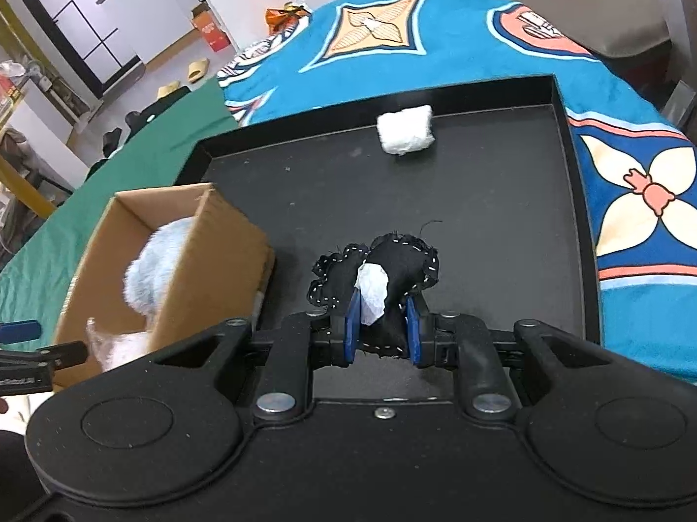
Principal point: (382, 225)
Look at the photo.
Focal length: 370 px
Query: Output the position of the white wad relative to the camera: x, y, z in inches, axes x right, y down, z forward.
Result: [0.7, -2.6, 11.7]
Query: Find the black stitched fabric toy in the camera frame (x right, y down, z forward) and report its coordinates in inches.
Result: [0.3, 0.9, 5.3]
